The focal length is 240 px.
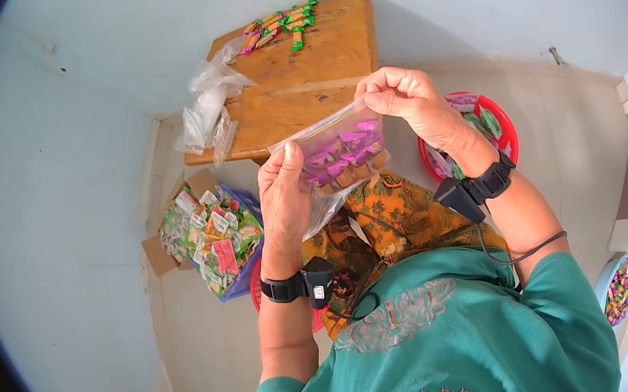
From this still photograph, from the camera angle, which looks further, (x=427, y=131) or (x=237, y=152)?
(x=237, y=152)

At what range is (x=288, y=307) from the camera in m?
0.31

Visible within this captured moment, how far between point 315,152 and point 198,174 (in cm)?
99.1

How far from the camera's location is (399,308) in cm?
29.1

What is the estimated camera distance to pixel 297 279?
31.4 centimetres

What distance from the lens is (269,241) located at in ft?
0.94

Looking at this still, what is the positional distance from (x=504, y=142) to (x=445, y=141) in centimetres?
64.3

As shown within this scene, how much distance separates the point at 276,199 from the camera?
10.31 inches

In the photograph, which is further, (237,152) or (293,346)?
(237,152)

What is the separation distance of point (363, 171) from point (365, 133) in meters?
0.06

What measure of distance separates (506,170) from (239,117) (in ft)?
2.00

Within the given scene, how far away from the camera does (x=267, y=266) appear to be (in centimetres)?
30.2

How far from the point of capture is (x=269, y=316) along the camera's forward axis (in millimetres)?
316

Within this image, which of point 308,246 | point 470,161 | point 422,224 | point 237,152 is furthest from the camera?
point 237,152

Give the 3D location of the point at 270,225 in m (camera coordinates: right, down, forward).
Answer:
(-0.050, 0.034, 0.275)

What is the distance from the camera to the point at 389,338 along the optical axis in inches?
9.33

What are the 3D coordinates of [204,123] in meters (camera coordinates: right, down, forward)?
(-0.308, -0.195, 0.608)

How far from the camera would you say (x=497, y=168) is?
221mm

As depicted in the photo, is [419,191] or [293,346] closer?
[293,346]

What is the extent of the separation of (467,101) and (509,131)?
19.0 cm

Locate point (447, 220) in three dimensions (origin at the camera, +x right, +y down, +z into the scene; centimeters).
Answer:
(24.4, 4.9, 39.9)

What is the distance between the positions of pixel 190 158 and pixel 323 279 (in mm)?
573

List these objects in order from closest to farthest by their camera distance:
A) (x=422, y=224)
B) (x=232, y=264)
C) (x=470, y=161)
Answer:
(x=470, y=161) < (x=422, y=224) < (x=232, y=264)
